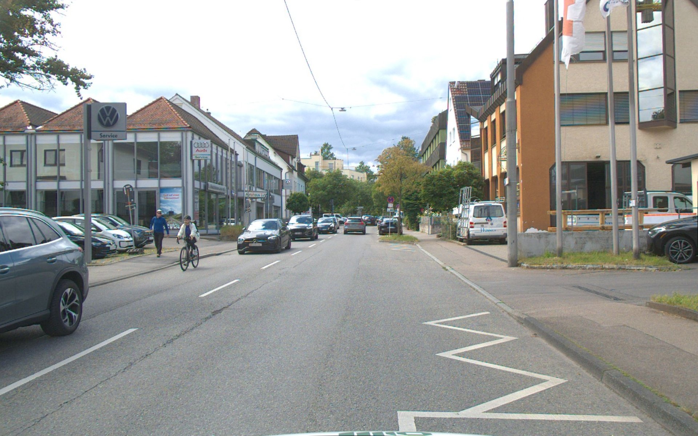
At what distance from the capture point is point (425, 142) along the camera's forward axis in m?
76.0

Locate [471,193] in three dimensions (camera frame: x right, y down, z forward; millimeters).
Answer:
(6960, -1201, 35057)

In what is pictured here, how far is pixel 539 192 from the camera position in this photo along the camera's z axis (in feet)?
90.4

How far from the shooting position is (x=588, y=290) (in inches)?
461

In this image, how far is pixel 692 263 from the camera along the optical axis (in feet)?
47.1

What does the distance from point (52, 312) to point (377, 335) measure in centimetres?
410

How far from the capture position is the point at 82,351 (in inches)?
268

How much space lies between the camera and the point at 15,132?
37813 mm

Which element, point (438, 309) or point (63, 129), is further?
point (63, 129)

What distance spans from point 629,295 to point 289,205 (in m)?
58.9

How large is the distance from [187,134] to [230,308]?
29531 mm

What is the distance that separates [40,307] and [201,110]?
175 feet

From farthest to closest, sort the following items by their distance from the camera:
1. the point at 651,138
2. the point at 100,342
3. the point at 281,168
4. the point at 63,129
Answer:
1. the point at 281,168
2. the point at 63,129
3. the point at 651,138
4. the point at 100,342

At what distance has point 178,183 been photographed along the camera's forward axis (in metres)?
37.4

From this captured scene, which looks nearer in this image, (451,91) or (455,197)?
(455,197)

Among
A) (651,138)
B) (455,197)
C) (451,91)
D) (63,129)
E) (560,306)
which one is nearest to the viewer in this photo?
(560,306)

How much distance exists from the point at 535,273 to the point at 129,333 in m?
10.6

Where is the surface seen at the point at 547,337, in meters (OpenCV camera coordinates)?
(2.48, 1.51, 7.53)

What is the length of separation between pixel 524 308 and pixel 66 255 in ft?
22.7

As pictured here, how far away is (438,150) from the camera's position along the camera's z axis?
60.7 m

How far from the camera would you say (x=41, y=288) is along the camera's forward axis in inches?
281

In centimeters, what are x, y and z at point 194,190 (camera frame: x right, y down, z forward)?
(-1034, -150, 3786)

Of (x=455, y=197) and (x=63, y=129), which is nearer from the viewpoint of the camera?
(x=455, y=197)
